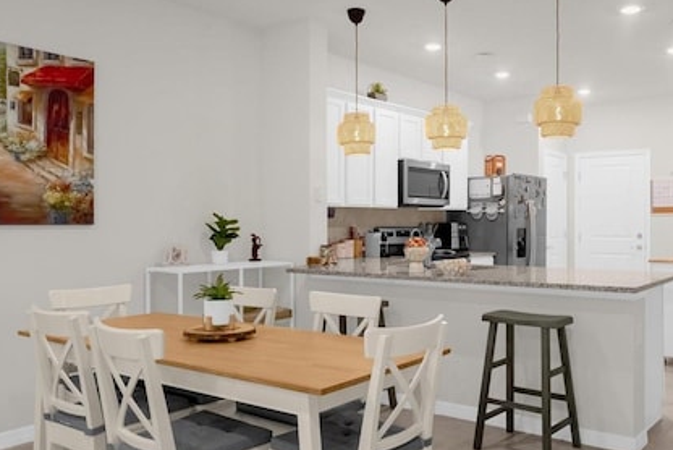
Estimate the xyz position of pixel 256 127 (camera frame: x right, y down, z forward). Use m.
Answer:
(-0.59, -0.73, 5.10)

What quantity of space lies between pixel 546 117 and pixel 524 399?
5.32 ft

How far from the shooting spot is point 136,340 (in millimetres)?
2169

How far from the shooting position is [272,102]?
16.6ft

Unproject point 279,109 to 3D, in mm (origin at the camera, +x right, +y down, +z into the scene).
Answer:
(-418, -857, 5027)

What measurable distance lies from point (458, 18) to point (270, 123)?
157 centimetres

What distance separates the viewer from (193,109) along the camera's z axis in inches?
184

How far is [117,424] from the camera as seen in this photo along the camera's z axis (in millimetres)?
2391

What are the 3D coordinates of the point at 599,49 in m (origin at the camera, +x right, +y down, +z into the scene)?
(2.18, -1.46, 5.41)

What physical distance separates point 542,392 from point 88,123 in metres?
2.98

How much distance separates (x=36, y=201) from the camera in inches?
153

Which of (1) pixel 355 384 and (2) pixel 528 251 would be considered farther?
(2) pixel 528 251

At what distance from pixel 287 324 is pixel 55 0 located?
2519mm

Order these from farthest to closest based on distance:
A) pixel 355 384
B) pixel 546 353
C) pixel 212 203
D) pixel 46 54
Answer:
pixel 212 203 > pixel 46 54 > pixel 546 353 > pixel 355 384

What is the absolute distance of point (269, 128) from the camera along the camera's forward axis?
509 centimetres

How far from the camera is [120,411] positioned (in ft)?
7.88

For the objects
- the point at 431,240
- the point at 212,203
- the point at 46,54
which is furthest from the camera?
the point at 431,240

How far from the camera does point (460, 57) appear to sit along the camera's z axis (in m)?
5.82

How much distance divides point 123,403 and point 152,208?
225 centimetres

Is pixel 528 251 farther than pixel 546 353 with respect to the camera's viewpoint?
Yes

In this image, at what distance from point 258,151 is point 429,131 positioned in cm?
153

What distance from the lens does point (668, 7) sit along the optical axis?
434cm

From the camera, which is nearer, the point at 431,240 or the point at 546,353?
the point at 546,353
